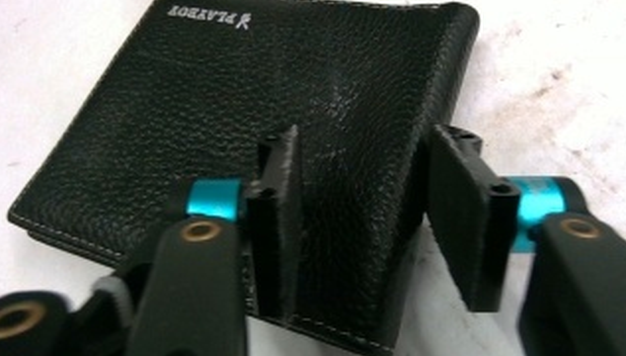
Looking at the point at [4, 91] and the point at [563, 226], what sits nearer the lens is the point at [563, 226].
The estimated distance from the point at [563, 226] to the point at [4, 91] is 0.200 meters.
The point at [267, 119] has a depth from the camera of 0.115 meters.
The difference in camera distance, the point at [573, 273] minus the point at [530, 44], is -0.069 meters.
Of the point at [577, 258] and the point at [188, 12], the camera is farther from the point at [188, 12].
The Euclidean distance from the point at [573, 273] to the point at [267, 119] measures 0.080 meters.
